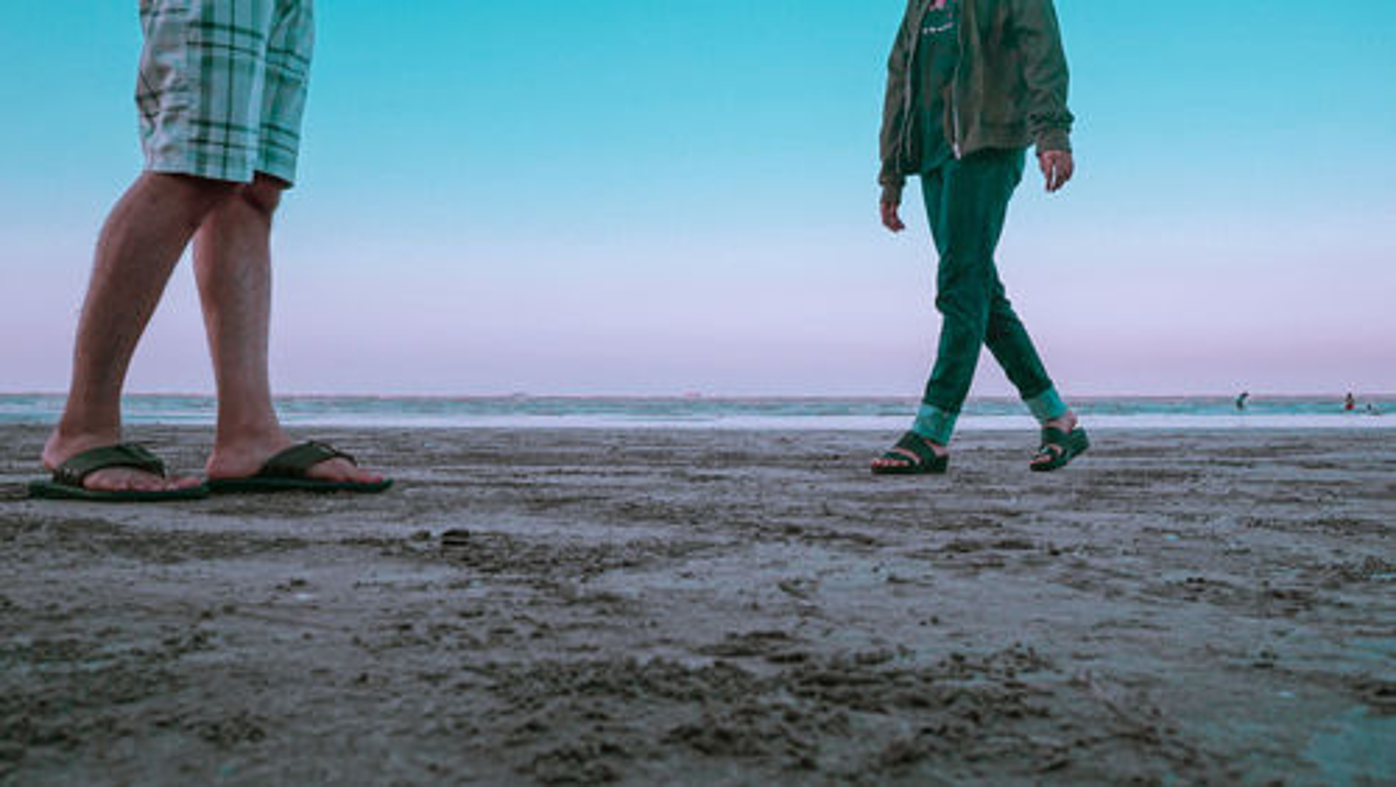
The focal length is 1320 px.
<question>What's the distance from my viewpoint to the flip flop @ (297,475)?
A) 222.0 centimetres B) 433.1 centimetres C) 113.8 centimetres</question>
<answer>A</answer>
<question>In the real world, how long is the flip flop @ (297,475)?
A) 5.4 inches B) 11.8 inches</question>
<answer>B</answer>
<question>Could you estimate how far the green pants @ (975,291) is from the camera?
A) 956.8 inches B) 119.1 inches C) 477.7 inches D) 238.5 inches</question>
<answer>B</answer>
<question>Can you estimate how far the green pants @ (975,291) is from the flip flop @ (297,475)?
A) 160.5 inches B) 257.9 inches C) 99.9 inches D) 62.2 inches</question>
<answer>D</answer>
